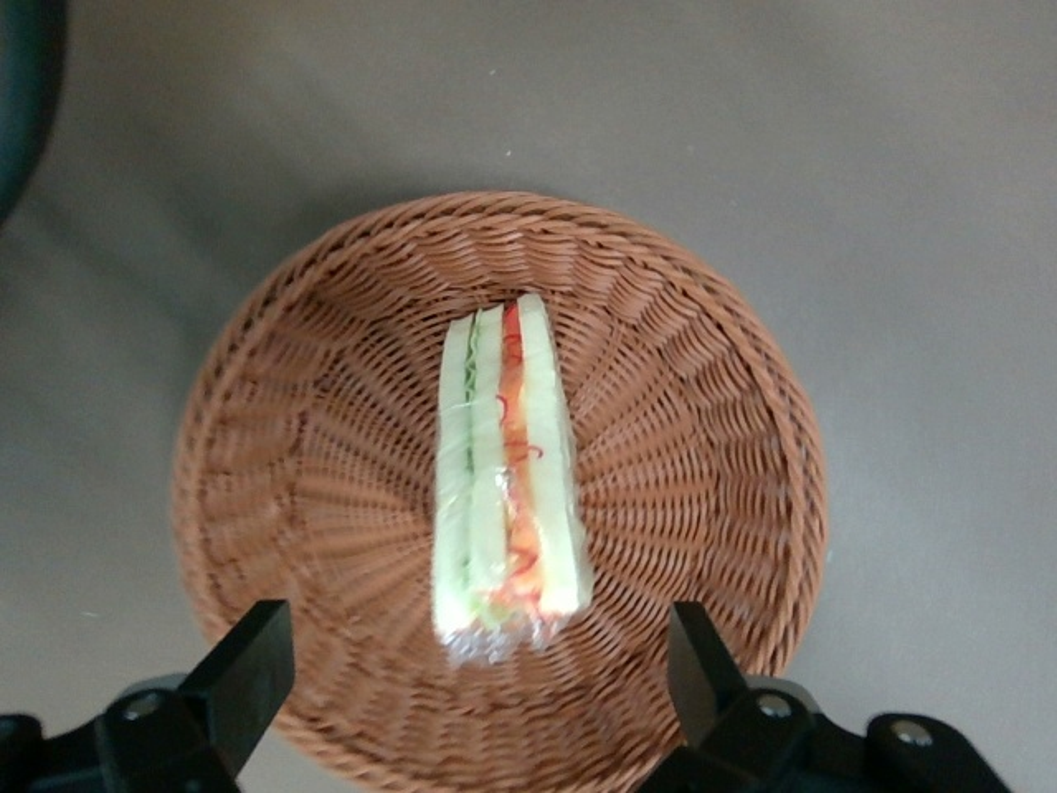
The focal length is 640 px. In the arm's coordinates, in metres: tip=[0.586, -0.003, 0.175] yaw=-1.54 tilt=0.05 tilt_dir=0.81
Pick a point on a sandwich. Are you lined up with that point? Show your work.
Sandwich: at (504, 481)
Going straight down, the gripper lands at: (501, 536)
Gap right in the picture ≈ -0.001 m
Gap up in the picture ≈ 0.016 m
Picture right, in the arm's axes = (cos(yaw), sin(yaw)) = (cos(-1.54), sin(-1.54)) = (0.031, -1.000)
Picture up, in the arm's axes = (-sin(yaw), cos(yaw)) = (1.000, 0.031)
Move = gap right * picture right + gap up * picture up = -0.001 * (0.031, -1.000) + 0.016 * (1.000, 0.031) = (0.016, 0.001) m
Goal = tip + move = (0.586, -0.003) + (0.016, 0.001) = (0.602, -0.002) m
Length of the move = sqrt(0.016^2 + 0.001^2) = 0.016 m
Lined up (within 0.02 m)? 0.016 < 0.02, so yes
